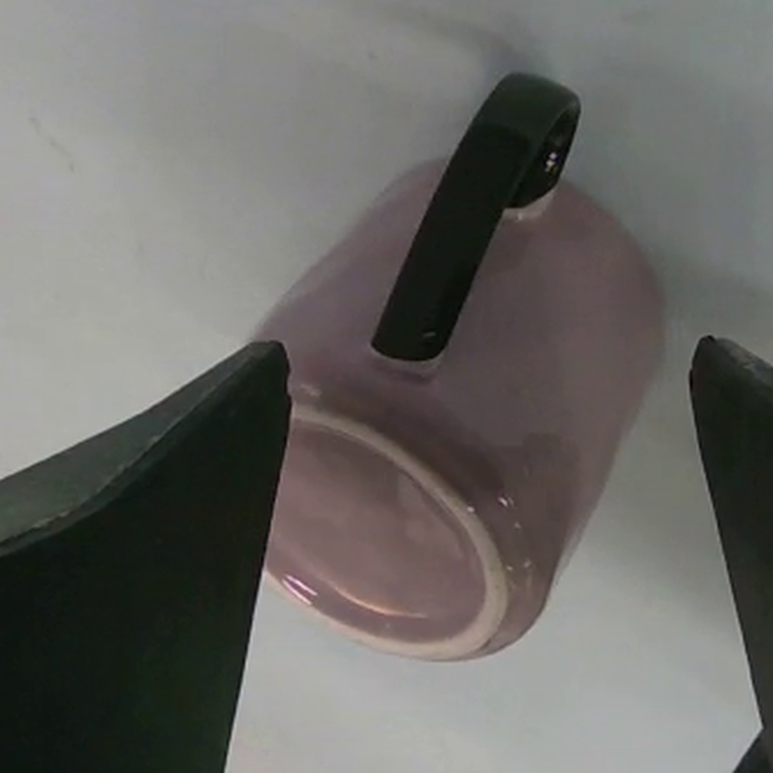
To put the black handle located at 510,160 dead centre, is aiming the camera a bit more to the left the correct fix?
no
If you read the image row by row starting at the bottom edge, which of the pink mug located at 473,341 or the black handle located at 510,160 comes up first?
the pink mug
